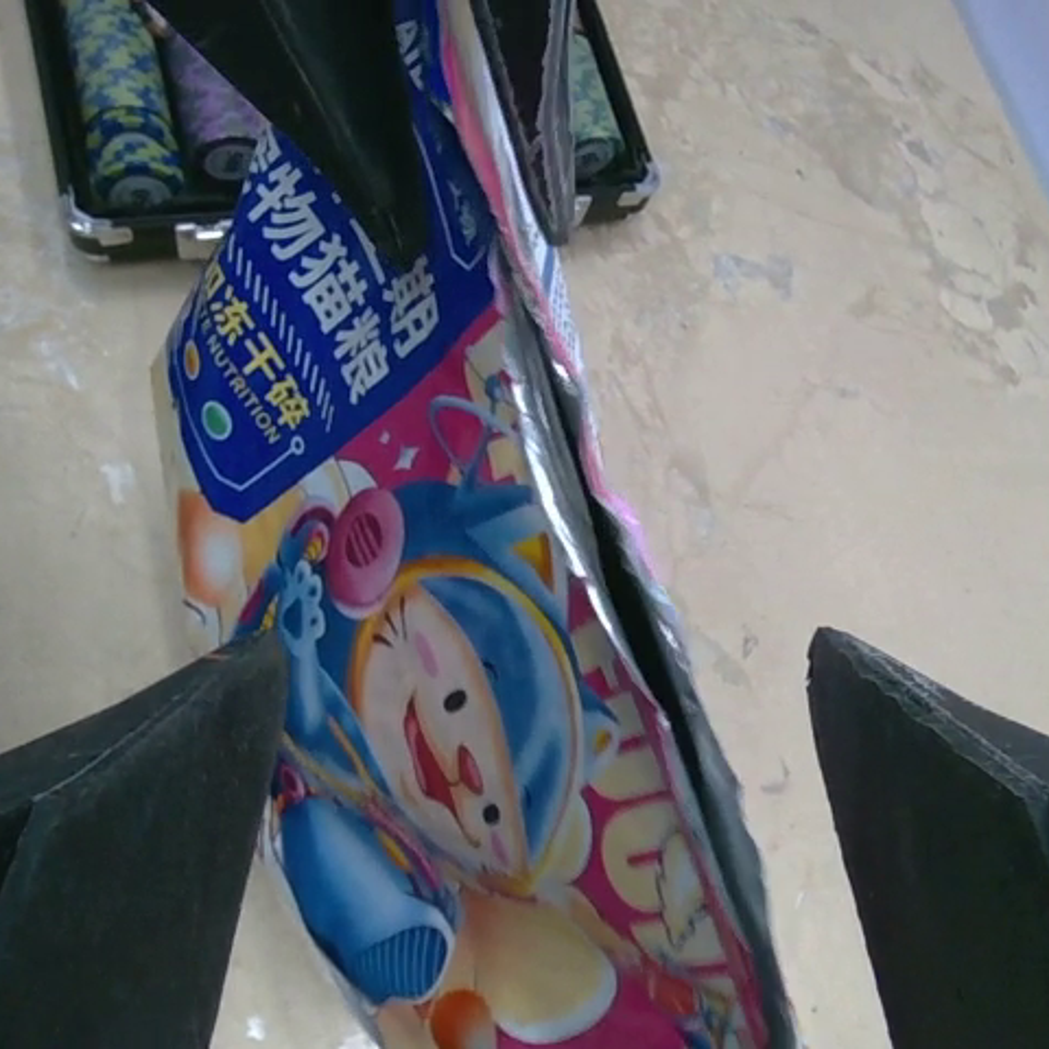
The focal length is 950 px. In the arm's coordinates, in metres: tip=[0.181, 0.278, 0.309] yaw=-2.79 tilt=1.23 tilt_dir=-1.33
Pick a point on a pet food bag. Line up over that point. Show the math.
Pet food bag: at (505, 842)
Where the gripper would land: (439, 779)
Error right in the picture: about 0.014 m
Error up in the picture: about -0.015 m
Picture right, in the arm's axes = (cos(yaw), sin(yaw)) = (cos(-2.79), sin(-2.79)) = (-0.939, -0.344)
Picture up, in the arm's axes = (-sin(yaw), cos(yaw)) = (0.344, -0.939)
Move = error right * picture right + error up * picture up = 0.014 * (-0.939, -0.344) + (-0.015) * (0.344, -0.939) = (-0.018, 0.009) m
Goal = tip + move = (0.181, 0.278) + (-0.018, 0.009) = (0.163, 0.287) m
Length of the move = sqrt((-0.018)^2 + 0.009^2) = 0.02012 m
Lined up to begin with (within 0.02 m)? 0.02012 >= 0.02, so no
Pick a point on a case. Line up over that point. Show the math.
Case: at (178, 230)
Where the gripper would land: (439, 779)
Error right in the picture: about -0.101 m
Error up in the picture: about 0.263 m
Picture right, in the arm's axes = (cos(yaw), sin(yaw)) = (cos(-2.79), sin(-2.79)) = (-0.939, -0.344)
Picture up, in the arm's axes = (-sin(yaw), cos(yaw)) = (0.344, -0.939)
Move = error right * picture right + error up * picture up = -0.101 * (-0.939, -0.344) + 0.263 * (0.344, -0.939) = (0.185, -0.212) m
Goal = tip + move = (0.181, 0.278) + (0.185, -0.212) = (0.366, 0.066) m
Length of the move = sqrt(0.185^2 + (-0.212)^2) = 0.281 m
Lined up to begin with (within 0.02 m)? 0.281 >= 0.02, so no
